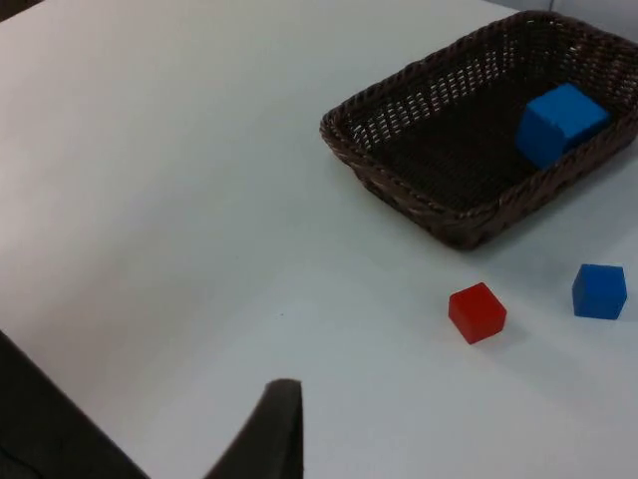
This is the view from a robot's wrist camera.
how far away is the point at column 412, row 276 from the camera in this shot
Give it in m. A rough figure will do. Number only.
0.50
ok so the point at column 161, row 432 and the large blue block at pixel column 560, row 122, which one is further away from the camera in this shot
large blue block at pixel column 560, row 122
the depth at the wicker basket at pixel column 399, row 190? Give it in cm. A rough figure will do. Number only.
47
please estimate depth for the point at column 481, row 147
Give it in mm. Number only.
571
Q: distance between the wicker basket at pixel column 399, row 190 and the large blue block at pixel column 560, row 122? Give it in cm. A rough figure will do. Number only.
15
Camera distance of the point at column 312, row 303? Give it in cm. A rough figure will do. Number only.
49
